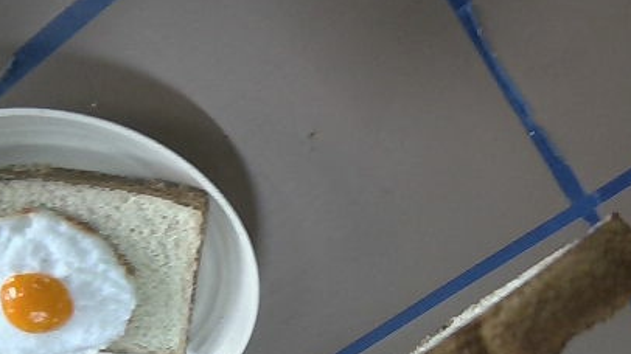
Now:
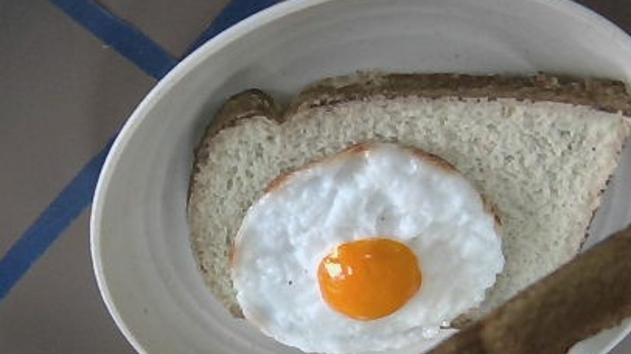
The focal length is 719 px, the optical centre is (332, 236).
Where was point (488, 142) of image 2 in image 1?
[117, 217]
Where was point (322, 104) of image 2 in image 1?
[0, 179]
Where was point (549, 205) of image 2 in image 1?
[166, 266]
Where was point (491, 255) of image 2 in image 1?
[125, 296]
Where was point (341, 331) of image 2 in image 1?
[21, 343]
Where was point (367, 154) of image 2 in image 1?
[32, 215]
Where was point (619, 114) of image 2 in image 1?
[191, 208]
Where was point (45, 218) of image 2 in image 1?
out of view
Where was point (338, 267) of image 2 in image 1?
[13, 293]
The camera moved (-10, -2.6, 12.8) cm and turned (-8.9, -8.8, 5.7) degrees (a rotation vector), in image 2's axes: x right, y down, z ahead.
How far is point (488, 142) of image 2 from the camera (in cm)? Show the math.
Same point in image 1: (117, 217)
Lens distortion: small
Without the rotation = (117, 217) rotated by (8.9, 8.8, -5.7) degrees = (224, 122)
Parallax in x = 224 - 488 = -264 px
Pixels from centre = 224 - 332 = -108 px
Depth = (focal length * move right - pixels from centre * move ahead) / parallax = (719 * (-10) - (-108) * 12.8) / (-264) = (-7190 - (-1382.4)) / (-264) = -5807.6 / (-264) = 22.0 cm
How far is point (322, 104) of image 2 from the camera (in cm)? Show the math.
Same point in image 1: (0, 179)
Lens distortion: small
Without the rotation = (0, 179) rotated by (8.9, 8.8, -5.7) degrees = (112, 98)
Parallax in x = 112 - 322 = -210 px
Pixels from centre = 112 - 332 = -220 px
Depth = (focal length * move right - pixels from centre * move ahead) / parallax = (719 * (-10) - (-220) * 12.8) / (-210) = (-7190 - (-2816)) / (-210) = -4374 / (-210) = 20.8 cm
